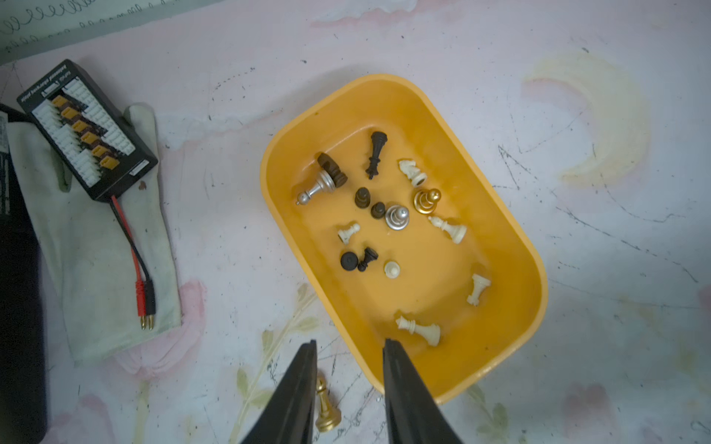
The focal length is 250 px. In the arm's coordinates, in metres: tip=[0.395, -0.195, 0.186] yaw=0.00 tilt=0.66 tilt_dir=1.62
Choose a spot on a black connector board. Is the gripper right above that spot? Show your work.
Black connector board: at (89, 127)
Going straight down, the gripper lands at: (356, 300)
Error right in the picture ≈ -0.279 m
Error up in the picture ≈ 0.166 m
Picture right, in the arm's axes = (cos(yaw), sin(yaw)) = (cos(0.00), sin(0.00)) = (1.000, 0.000)
Picture up, in the arm's axes = (-sin(yaw), cos(yaw)) = (0.000, 1.000)
Move = error right · picture right + error up · picture up = -0.279 · (1.000, 0.000) + 0.166 · (0.000, 1.000) = (-0.279, 0.166) m
New position = tip + move = (0.395, -0.195) + (-0.279, 0.166) = (0.116, -0.029) m
Length of the move = √((-0.279)² + 0.166²) = 0.325 m
Lined up (within 0.02 m)? 0.325 ≥ 0.02, so no
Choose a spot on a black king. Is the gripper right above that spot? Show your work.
Black king: at (376, 154)
Going straight down, the gripper lands at: (356, 300)
Error right in the picture ≈ 0.022 m
Error up in the picture ≈ 0.142 m
Picture right, in the arm's axes = (cos(yaw), sin(yaw)) = (cos(0.00), sin(0.00)) = (1.000, 0.000)
Picture up, in the arm's axes = (-sin(yaw), cos(yaw)) = (0.000, 1.000)
Move = error right · picture right + error up · picture up = 0.022 · (1.000, 0.000) + 0.142 · (0.000, 1.000) = (0.022, 0.142) m
New position = tip + move = (0.395, -0.195) + (0.022, 0.142) = (0.417, -0.053) m
Length of the move = √(0.022² + 0.142²) = 0.144 m
Lined up (within 0.02 m)? 0.144 ≥ 0.02, so no
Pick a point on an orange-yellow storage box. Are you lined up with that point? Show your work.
Orange-yellow storage box: at (431, 291)
Going straight down, the gripper lands at: (356, 300)
Error right in the picture ≈ 0.077 m
Error up in the picture ≈ 0.008 m
Picture right, in the arm's axes = (cos(yaw), sin(yaw)) = (cos(0.00), sin(0.00)) = (1.000, 0.000)
Picture up, in the arm's axes = (-sin(yaw), cos(yaw)) = (0.000, 1.000)
Move = error right · picture right + error up · picture up = 0.077 · (1.000, 0.000) + 0.008 · (0.000, 1.000) = (0.077, 0.008) m
New position = tip + move = (0.395, -0.195) + (0.077, 0.008) = (0.472, -0.187) m
Length of the move = √(0.077² + 0.008²) = 0.077 m
Lined up (within 0.02 m)? 0.077 ≥ 0.02, so no
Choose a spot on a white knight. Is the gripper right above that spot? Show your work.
White knight: at (411, 173)
Going straight down, the gripper lands at: (356, 300)
Error right in the picture ≈ 0.059 m
Error up in the picture ≈ 0.123 m
Picture right, in the arm's axes = (cos(yaw), sin(yaw)) = (cos(0.00), sin(0.00)) = (1.000, 0.000)
Picture up, in the arm's axes = (-sin(yaw), cos(yaw)) = (0.000, 1.000)
Move = error right · picture right + error up · picture up = 0.059 · (1.000, 0.000) + 0.123 · (0.000, 1.000) = (0.059, 0.123) m
New position = tip + move = (0.395, -0.195) + (0.059, 0.123) = (0.454, -0.072) m
Length of the move = √(0.059² + 0.123²) = 0.136 m
Lined up (within 0.02 m)? 0.136 ≥ 0.02, so no
